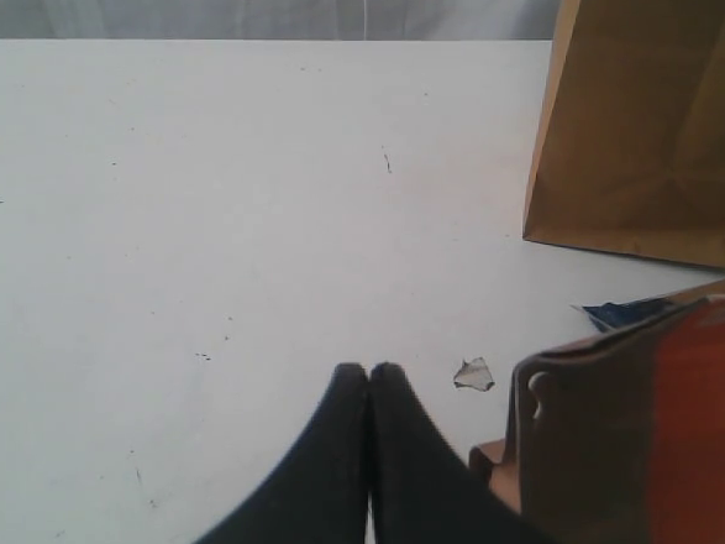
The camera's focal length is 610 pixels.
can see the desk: true
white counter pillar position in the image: no white counter pillar visible
